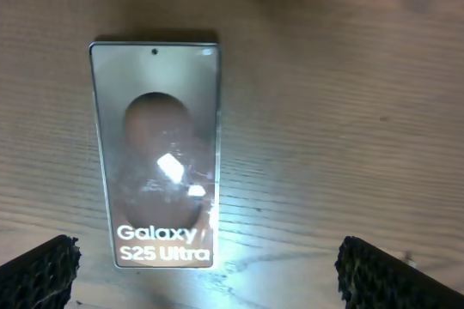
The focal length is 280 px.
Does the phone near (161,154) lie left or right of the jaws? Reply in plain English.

The lateral correction needed for the phone near (161,154) is to the left.

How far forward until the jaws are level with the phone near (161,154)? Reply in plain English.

To be level with the phone near (161,154), the gripper must still advance 3.7 inches.

